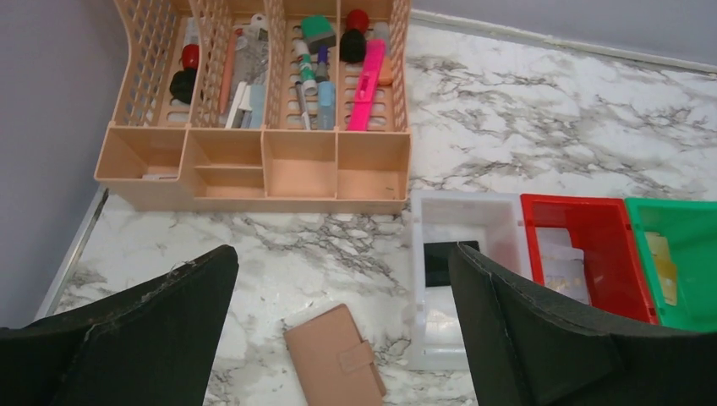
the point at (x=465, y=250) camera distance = 13cm
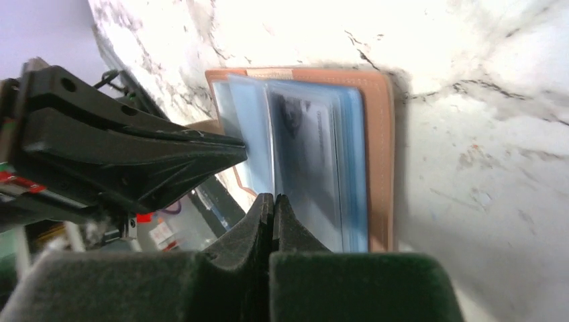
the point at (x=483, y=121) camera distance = 9cm
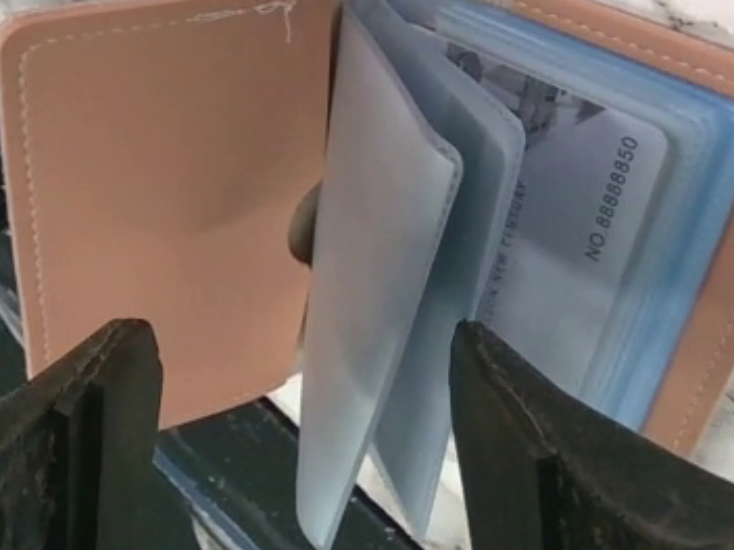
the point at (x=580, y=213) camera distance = 16cm
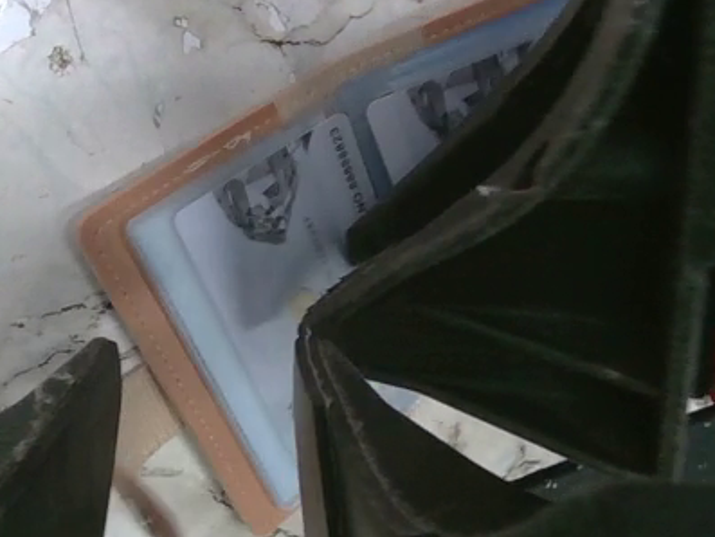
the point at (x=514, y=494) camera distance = 8cm
